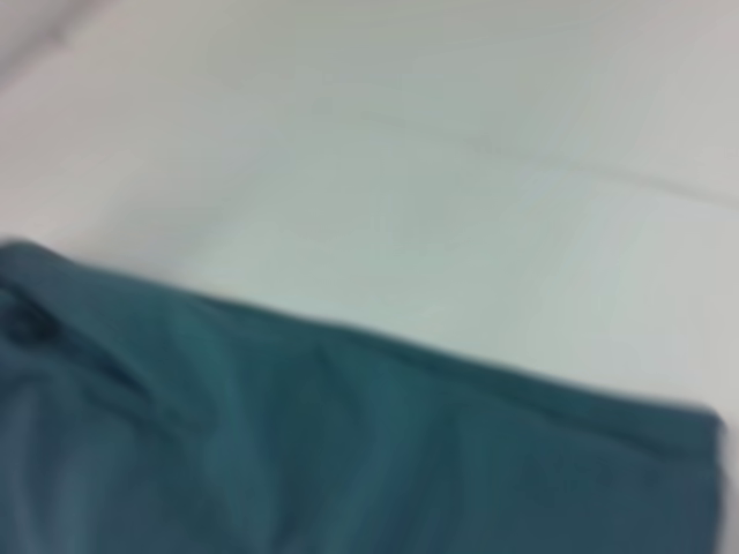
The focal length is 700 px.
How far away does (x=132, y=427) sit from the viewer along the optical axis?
0.430 m

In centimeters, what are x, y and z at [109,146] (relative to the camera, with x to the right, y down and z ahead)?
(-25.6, -12.7, 67.5)

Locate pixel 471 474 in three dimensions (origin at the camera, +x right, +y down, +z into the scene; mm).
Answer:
(48, 98, 351)

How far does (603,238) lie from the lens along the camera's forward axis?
0.425 m

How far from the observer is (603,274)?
0.408 m

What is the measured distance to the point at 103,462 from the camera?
41.6cm

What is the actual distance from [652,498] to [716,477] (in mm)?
30

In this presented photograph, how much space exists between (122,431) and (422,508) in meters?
0.196

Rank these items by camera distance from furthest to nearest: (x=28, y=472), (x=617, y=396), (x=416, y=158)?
(x=416, y=158)
(x=28, y=472)
(x=617, y=396)

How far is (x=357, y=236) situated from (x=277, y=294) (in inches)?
2.74

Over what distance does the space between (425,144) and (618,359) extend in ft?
0.776

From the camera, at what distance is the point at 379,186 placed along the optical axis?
519 mm

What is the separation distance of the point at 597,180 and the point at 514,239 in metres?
0.069

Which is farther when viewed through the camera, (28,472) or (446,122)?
(446,122)

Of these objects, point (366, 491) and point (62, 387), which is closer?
point (366, 491)

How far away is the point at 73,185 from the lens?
64.9cm

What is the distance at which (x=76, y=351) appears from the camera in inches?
19.39

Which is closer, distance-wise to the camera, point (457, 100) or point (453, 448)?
point (453, 448)

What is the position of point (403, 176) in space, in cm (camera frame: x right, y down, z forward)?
(2.0, -7.6, 51.8)

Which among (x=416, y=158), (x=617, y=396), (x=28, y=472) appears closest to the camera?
(x=617, y=396)

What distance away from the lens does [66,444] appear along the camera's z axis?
1.427ft

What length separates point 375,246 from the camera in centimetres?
48.0

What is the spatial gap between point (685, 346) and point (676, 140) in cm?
16.3
